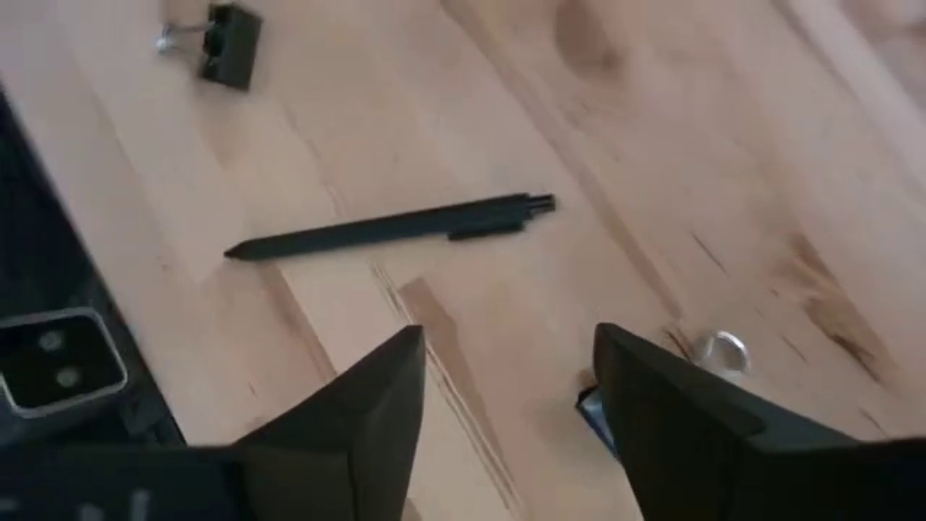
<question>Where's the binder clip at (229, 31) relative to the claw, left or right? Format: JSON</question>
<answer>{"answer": "left"}</answer>
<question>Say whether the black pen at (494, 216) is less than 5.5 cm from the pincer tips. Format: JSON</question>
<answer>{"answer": false}</answer>
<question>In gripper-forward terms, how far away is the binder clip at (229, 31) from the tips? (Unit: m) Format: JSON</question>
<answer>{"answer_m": 0.118}</answer>
